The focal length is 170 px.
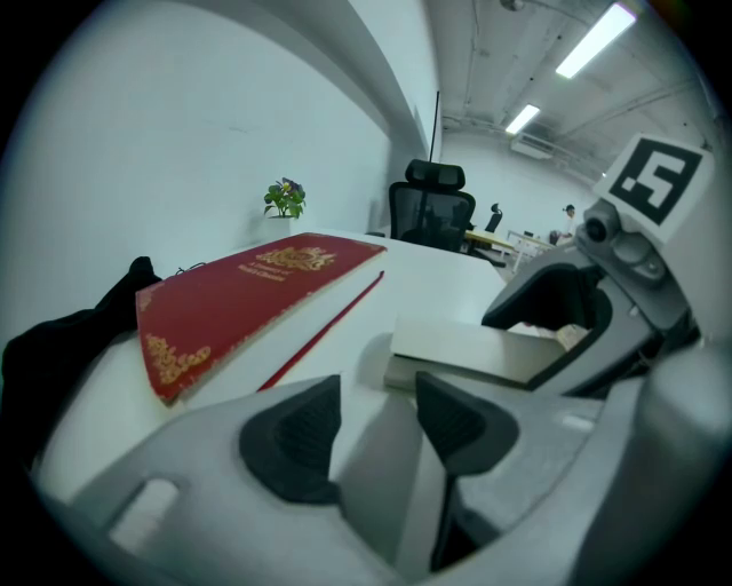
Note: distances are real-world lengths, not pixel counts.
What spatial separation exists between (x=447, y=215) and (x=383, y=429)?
108.0cm

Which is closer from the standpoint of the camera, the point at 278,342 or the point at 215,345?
the point at 215,345

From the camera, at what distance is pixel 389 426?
88mm

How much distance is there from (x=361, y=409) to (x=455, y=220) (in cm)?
107.4

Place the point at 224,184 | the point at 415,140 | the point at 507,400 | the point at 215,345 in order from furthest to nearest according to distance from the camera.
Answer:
the point at 415,140 → the point at 224,184 → the point at 215,345 → the point at 507,400

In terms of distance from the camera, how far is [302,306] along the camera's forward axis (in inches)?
4.63

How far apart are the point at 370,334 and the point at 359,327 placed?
0.045 feet

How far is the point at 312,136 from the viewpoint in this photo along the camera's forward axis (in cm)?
42.7

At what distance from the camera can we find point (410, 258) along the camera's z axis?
14.89 inches

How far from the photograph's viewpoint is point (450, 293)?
9.69 inches

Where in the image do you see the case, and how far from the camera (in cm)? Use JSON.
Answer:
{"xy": [482, 350], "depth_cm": 10.9}

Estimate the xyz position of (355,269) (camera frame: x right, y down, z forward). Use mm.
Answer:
(-17, -23, 176)

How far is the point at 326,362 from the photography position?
0.418ft

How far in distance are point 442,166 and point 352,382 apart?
3.709ft

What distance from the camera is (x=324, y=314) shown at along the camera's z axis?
0.150m

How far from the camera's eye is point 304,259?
0.621 ft

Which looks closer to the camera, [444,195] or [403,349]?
[403,349]

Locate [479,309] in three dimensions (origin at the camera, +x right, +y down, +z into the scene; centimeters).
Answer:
(14.8, 2.4, 21.3)
